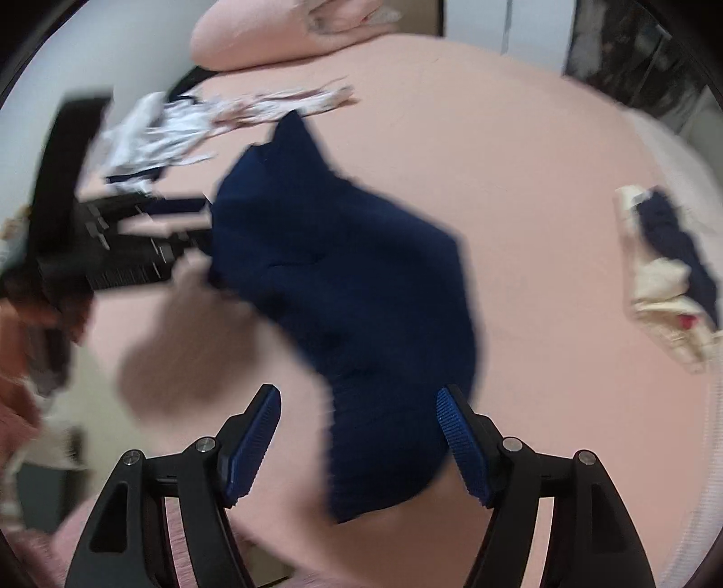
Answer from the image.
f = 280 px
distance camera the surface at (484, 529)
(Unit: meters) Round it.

Around 0.14 meters.

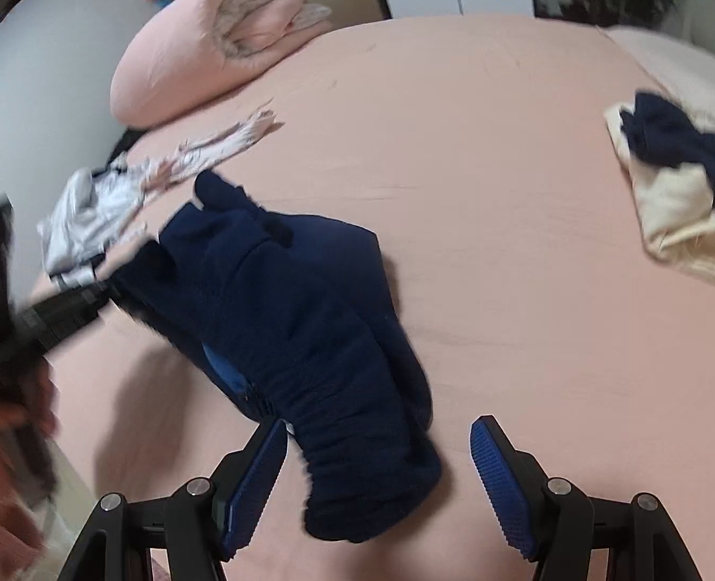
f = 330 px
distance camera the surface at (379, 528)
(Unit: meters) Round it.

Around 0.12 meters.

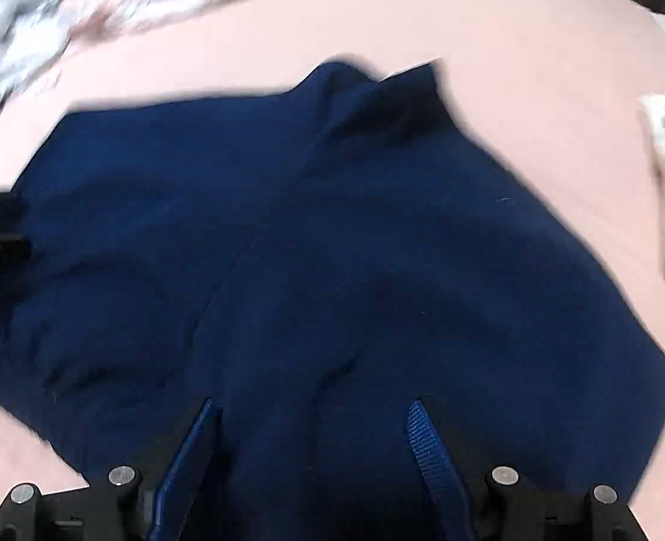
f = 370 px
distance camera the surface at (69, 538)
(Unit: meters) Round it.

Around 0.05 meters.

